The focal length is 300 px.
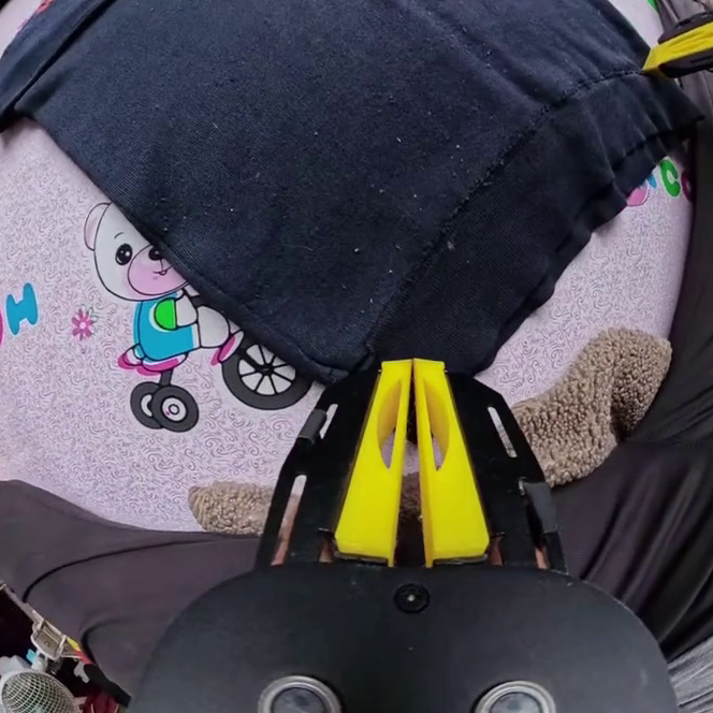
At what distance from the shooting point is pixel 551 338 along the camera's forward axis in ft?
0.608

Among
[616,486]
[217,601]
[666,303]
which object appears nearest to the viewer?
[217,601]

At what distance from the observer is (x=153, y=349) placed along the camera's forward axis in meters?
0.168

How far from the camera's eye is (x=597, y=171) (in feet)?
0.474

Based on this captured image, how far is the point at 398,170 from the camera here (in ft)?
0.485

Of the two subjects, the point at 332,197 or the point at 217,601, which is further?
the point at 332,197

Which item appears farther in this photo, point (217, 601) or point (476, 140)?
point (476, 140)

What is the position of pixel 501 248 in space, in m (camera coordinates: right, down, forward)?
(0.085, -0.066, 0.160)

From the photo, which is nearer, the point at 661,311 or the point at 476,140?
the point at 476,140

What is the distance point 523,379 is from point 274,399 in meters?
0.168

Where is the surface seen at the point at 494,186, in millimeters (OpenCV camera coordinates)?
(78, -102, 149)

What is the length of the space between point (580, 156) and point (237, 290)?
23.9 centimetres

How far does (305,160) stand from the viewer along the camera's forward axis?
0.145m

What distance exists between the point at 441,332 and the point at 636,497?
0.175 meters

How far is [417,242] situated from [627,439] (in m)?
0.226

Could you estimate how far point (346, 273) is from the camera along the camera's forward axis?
16.2 cm

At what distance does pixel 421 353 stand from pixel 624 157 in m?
0.240

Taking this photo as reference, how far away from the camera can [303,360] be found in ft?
0.538

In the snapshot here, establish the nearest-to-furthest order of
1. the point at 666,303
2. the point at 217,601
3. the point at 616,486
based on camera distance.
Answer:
the point at 217,601 → the point at 616,486 → the point at 666,303

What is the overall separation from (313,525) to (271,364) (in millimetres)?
125

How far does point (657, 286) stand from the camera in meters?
0.184

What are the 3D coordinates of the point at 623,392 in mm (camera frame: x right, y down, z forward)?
(202, 26, 170)

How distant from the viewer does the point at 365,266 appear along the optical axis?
16.1 centimetres
